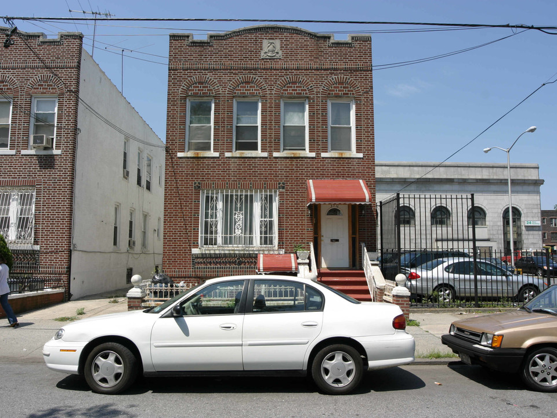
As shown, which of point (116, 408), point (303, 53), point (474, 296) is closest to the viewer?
point (116, 408)

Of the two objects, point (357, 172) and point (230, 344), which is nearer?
point (230, 344)

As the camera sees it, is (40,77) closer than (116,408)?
No

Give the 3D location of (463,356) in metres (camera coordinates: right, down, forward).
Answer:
(2.67, 2.13, 6.62)

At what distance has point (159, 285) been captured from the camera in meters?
11.0

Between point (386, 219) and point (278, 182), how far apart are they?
3466 mm

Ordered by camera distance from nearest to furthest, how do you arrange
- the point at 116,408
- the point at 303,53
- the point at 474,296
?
1. the point at 116,408
2. the point at 474,296
3. the point at 303,53

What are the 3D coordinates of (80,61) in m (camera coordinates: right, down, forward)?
(-6.53, -4.88, 14.91)

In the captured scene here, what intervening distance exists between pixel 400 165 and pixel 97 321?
94.9 feet

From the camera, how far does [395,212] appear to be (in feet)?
40.5

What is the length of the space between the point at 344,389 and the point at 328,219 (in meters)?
8.55

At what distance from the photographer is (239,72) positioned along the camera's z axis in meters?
14.3

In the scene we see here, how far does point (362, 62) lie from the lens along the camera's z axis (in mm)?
14414

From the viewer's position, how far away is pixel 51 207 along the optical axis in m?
14.1

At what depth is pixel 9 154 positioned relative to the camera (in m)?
14.4

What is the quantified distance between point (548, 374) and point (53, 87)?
15.1 m

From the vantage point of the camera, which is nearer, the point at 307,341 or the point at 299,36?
the point at 307,341

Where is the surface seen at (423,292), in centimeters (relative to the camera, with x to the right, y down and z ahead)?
(424, 243, 1334)

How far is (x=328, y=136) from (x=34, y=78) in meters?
9.70

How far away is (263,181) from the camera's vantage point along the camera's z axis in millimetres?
13924

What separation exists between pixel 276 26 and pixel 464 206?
2192 centimetres

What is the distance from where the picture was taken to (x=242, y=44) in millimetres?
14389

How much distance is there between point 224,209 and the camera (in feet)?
45.5
